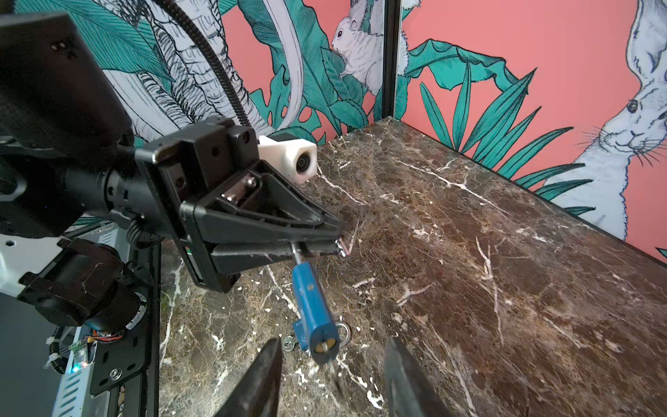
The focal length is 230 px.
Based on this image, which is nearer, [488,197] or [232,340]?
[232,340]

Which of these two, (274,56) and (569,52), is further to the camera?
(274,56)

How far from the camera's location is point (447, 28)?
53.1 centimetres

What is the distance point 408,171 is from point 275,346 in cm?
54.0

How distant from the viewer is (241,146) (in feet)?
0.49

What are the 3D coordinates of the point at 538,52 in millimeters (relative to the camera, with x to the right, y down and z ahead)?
(365, -271, 412)

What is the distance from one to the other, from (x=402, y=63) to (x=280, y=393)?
782mm

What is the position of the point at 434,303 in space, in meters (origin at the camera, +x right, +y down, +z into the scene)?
(0.155, 0.122, 0.350)

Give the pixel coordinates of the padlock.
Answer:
[313, 306]

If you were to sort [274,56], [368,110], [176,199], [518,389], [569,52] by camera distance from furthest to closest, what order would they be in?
[368,110] → [274,56] → [569,52] → [518,389] → [176,199]

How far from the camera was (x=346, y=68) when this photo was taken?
0.66 meters

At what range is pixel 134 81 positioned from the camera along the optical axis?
46.2 centimetres

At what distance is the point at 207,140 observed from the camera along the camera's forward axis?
0.13 m

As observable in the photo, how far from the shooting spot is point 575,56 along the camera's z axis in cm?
37.5

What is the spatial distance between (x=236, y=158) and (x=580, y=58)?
1.787 ft

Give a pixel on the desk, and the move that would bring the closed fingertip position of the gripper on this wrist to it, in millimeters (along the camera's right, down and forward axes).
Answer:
(469, 252), offset (238, 8, 305)

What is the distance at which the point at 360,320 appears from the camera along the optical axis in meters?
0.35

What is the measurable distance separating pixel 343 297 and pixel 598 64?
0.52 metres

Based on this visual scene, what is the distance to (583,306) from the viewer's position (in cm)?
32.3
